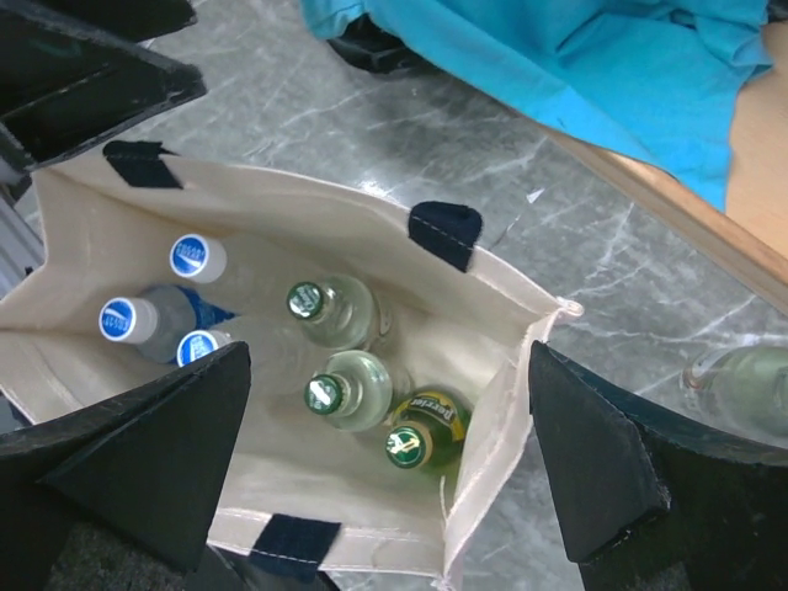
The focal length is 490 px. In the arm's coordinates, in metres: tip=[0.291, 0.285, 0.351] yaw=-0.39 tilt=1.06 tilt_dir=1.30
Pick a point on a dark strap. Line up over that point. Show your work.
Dark strap: at (447, 228)
Going straight down, the gripper lands at: (471, 370)
Gap right in the image ≈ 0.009 m (as if seen from straight overhead; perspective puts the point's pixel left of the landing spot)
Gap up in the image ≈ 0.065 m
Image right, in the arm's axes = (cos(yaw), sin(yaw)) = (cos(-0.39), sin(-0.39)) = (0.925, -0.380)
Image up, in the arm's axes = (-sin(yaw), cos(yaw)) = (0.380, 0.925)
Move = gap right × image right + gap up × image up = 0.009 × (0.925, -0.380) + 0.065 × (0.380, 0.925) = (0.033, 0.057) m
Goal = tip + move = (0.291, 0.285) + (0.033, 0.057) = (0.324, 0.342) m
Length of the move = √(0.033² + 0.057²) = 0.066 m
Lined up already (within 0.02 m)? 0.066 ≥ 0.02, so no
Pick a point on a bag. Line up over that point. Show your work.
Bag: at (313, 495)
Going straight down, the gripper lands at: (471, 370)
Gap right in the image ≈ -0.077 m
Gap up in the image ≈ -0.075 m
Image right, in the arm's axes = (cos(yaw), sin(yaw)) = (cos(-0.39), sin(-0.39)) = (0.925, -0.380)
Image up, in the arm's axes = (-sin(yaw), cos(yaw)) = (0.380, 0.925)
Move = gap right × image right + gap up × image up = -0.077 × (0.925, -0.380) + (-0.075) × (0.380, 0.925) = (-0.100, -0.040) m
Goal = tip + move = (0.291, 0.285) + (-0.100, -0.040) = (0.191, 0.245) m
Length of the move = √((-0.100)² + (-0.040)²) = 0.108 m
Lined up already (within 0.02 m)? 0.108 ≥ 0.02, so no
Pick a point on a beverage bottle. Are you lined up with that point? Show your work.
Beverage bottle: at (152, 320)
Going straight down, the gripper lands at: (471, 370)
Gap right in the image ≈ -0.205 m
Gap up in the image ≈ 0.030 m
Image right, in the arm's axes = (cos(yaw), sin(yaw)) = (cos(-0.39), sin(-0.39)) = (0.925, -0.380)
Image up, in the arm's axes = (-sin(yaw), cos(yaw)) = (0.380, 0.925)
Move = gap right × image right + gap up × image up = -0.205 × (0.925, -0.380) + 0.030 × (0.380, 0.925) = (-0.178, 0.106) m
Goal = tip + move = (0.291, 0.285) + (-0.178, 0.106) = (0.113, 0.391) m
Length of the move = √((-0.178)² + 0.106²) = 0.207 m
Lined up (within 0.02 m)? 0.207 ≥ 0.02, so no
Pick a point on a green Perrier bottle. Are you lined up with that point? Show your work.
Green Perrier bottle: at (409, 443)
Going straight down, the gripper lands at: (471, 370)
Gap right in the image ≈ -0.023 m
Gap up in the image ≈ -0.046 m
Image right, in the arm's axes = (cos(yaw), sin(yaw)) = (cos(-0.39), sin(-0.39)) = (0.925, -0.380)
Image up, in the arm's axes = (-sin(yaw), cos(yaw)) = (0.380, 0.925)
Move = gap right × image right + gap up × image up = -0.023 × (0.925, -0.380) + (-0.046) × (0.380, 0.925) = (-0.039, -0.034) m
Goal = tip + move = (0.291, 0.285) + (-0.039, -0.034) = (0.252, 0.251) m
Length of the move = √((-0.039)² + (-0.034)²) = 0.052 m
Lined up (within 0.02 m)? 0.052 ≥ 0.02, so no
